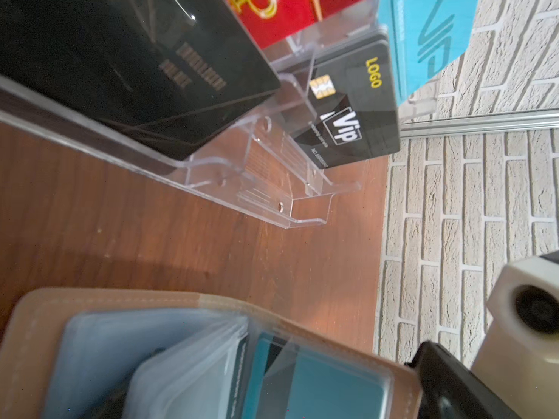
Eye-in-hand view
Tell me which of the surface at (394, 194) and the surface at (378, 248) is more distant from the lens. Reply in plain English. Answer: That would be the surface at (394, 194).
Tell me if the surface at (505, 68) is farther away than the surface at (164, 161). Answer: Yes
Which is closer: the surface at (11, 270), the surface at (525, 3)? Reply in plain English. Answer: It looks like the surface at (11, 270) is nearer.
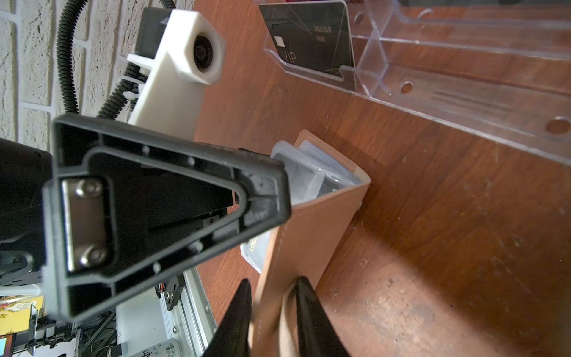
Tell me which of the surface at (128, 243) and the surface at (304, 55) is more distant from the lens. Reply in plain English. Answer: That would be the surface at (304, 55).
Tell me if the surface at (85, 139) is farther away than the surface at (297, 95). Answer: No
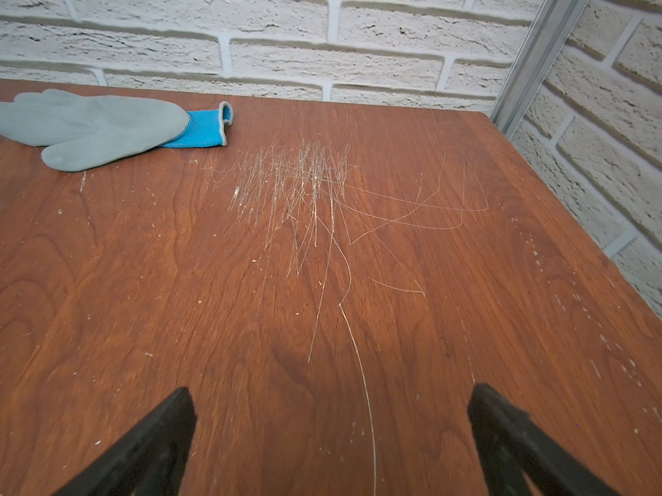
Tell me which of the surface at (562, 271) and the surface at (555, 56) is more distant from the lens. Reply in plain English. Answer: That would be the surface at (555, 56).
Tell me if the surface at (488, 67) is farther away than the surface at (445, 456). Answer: Yes
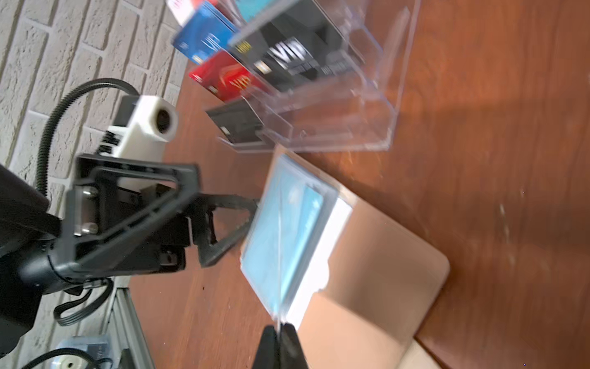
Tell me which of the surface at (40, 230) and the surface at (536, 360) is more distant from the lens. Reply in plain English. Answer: That would be the surface at (40, 230).
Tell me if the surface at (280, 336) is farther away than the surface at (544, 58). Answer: No
